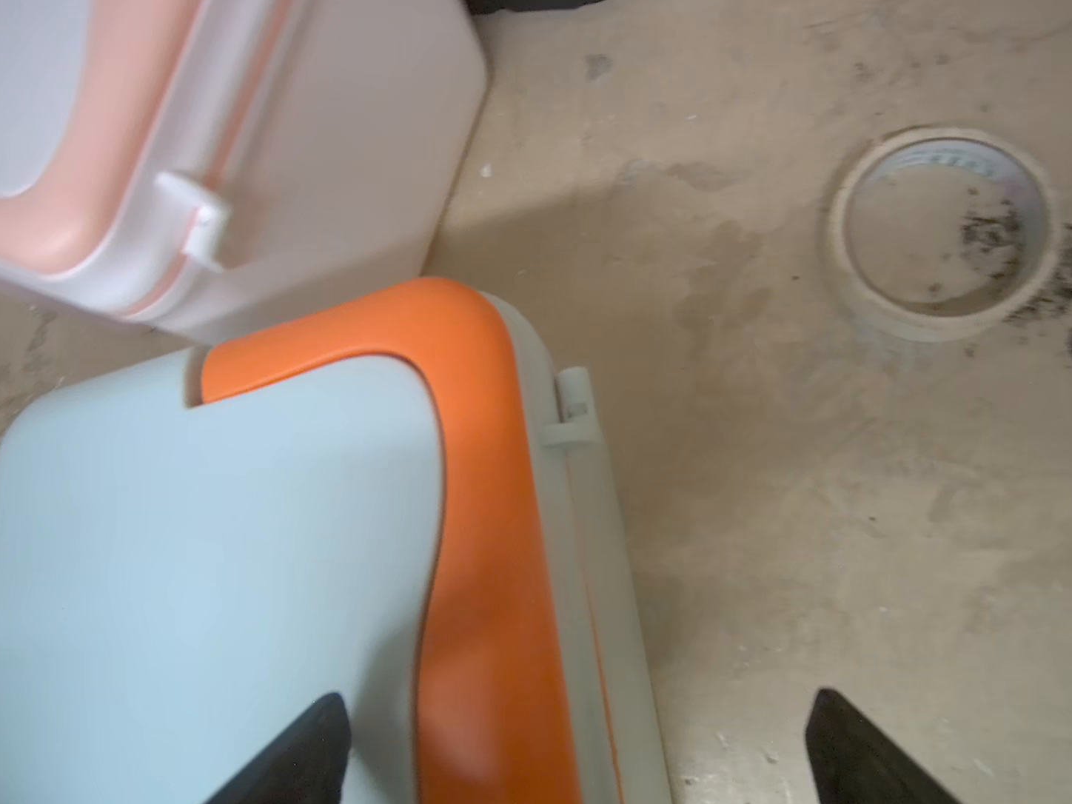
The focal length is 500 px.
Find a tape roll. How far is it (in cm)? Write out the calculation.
Position in the image: (930, 146)
Edge pixels: (943, 127), (943, 340)
Size in pixels = 340 − 127 = 213 px
Physical size ≈ 9.8 cm
Depth = focal length × physical size / size in pixels = 500 × 9.8 / 213 = 23.0 cm
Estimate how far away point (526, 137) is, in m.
0.298
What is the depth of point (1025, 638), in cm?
20.6
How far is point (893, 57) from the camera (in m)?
0.257
